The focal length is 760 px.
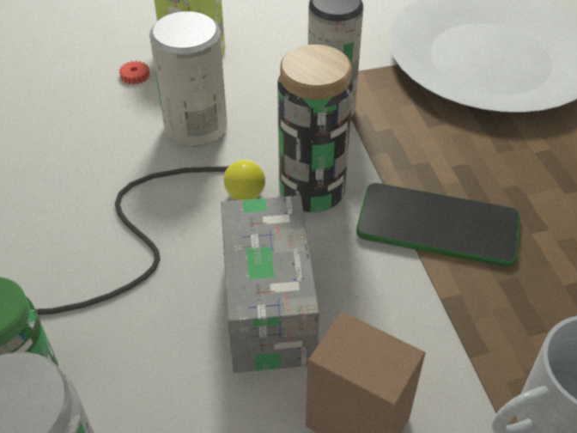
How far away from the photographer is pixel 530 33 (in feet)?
2.994

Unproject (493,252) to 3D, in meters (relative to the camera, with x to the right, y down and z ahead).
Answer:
(0.184, 0.032, 0.677)

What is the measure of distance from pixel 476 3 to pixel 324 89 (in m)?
0.419

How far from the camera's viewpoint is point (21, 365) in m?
0.458

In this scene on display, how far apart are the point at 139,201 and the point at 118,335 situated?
15.2cm

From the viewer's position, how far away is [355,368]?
50.0 cm

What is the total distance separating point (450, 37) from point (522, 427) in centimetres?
51.8

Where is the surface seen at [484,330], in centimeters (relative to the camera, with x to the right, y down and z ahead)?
(16.4, 9.5, 63.0)

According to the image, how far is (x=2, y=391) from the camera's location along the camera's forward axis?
0.447 meters

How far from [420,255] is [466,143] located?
0.166 metres

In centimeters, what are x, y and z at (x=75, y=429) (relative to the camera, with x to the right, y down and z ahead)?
(-12.5, 12.6, 45.1)

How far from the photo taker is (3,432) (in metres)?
0.429

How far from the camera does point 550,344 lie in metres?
0.547

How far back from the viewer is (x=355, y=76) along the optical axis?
77.1 centimetres

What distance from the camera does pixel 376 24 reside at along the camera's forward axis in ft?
3.074

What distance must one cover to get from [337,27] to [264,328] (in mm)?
308

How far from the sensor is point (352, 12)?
712 mm
